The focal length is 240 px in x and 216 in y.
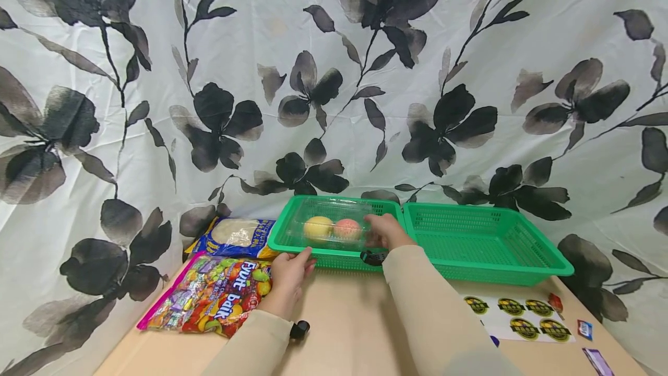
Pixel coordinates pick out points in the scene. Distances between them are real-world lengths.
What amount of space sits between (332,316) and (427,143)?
52.6cm

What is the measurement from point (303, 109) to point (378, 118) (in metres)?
0.194

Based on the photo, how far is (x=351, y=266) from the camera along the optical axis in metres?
0.613

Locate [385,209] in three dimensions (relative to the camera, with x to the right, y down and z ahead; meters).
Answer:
(0.160, 0.073, 0.771)

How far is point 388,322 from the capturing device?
525 mm

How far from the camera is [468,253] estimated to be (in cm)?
71.8

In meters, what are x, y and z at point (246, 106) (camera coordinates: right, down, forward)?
(-0.225, -0.229, 0.615)

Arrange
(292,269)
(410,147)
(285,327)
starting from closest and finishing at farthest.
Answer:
1. (285,327)
2. (292,269)
3. (410,147)

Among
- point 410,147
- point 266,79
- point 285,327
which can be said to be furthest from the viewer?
point 410,147

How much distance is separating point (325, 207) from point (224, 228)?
311 millimetres

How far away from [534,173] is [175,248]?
96.6cm

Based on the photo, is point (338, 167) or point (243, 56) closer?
point (243, 56)

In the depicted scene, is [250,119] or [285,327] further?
[250,119]

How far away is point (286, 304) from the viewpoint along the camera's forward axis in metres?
0.455

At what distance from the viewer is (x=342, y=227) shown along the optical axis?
2.107ft

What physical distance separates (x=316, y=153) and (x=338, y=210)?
0.221 m

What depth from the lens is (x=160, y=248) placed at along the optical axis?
1.808 feet

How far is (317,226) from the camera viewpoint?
0.608 meters

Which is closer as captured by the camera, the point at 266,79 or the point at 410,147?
the point at 266,79

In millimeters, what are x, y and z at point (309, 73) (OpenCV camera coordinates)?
(-56, -276, 530)

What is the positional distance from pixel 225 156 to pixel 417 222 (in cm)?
62.0

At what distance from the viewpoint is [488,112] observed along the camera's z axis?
595 millimetres

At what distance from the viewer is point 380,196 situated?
0.775 meters
